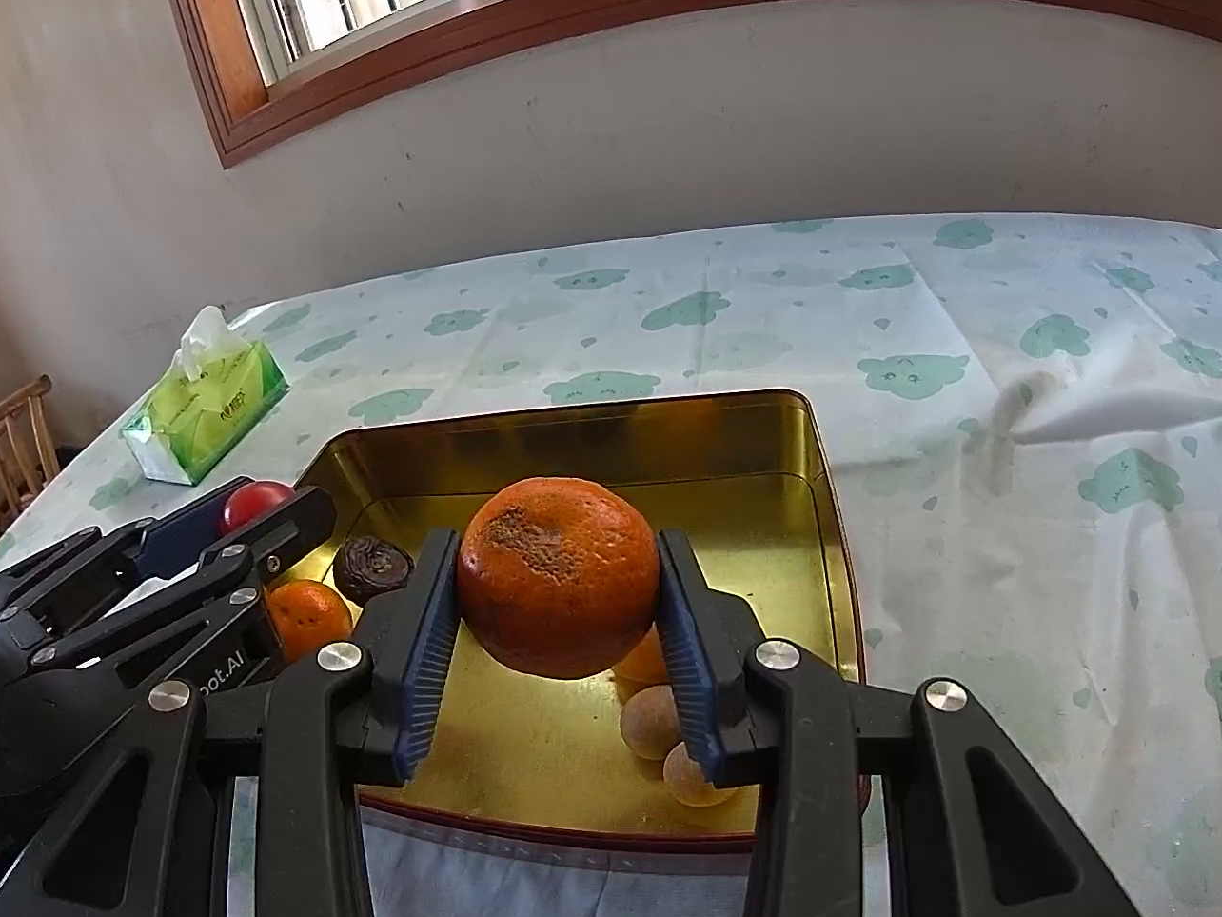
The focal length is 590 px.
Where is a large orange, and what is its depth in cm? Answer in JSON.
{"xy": [557, 557], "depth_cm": 10.1}
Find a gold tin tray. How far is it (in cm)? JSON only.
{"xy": [530, 755], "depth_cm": 17.6}
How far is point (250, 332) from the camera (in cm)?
67.2
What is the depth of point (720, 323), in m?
0.390
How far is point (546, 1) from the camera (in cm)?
54.4
